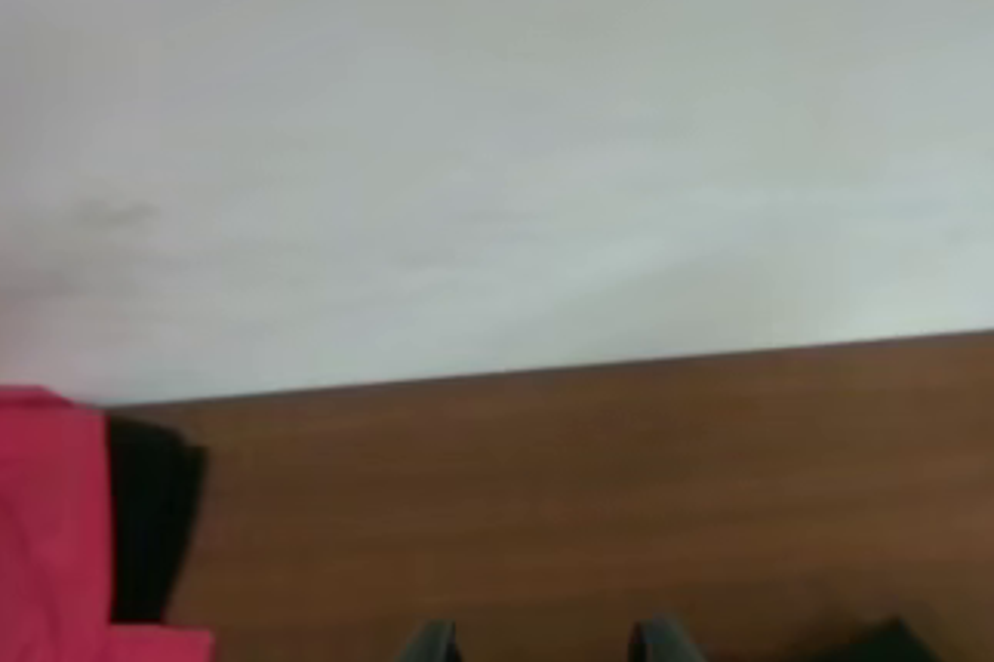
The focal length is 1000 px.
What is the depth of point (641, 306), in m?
0.593
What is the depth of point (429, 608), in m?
0.547
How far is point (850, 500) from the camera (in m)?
0.578
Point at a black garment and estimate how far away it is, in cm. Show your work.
Position in the image: (155, 460)
Edges: (112, 518), (192, 518)
Span in the image = 192 - 112 = 80 px
Actual span ≈ 4.5 cm
Depth = focal length · actual span / span in the image = 1000 · 4.5 / 80 = 56.2 cm
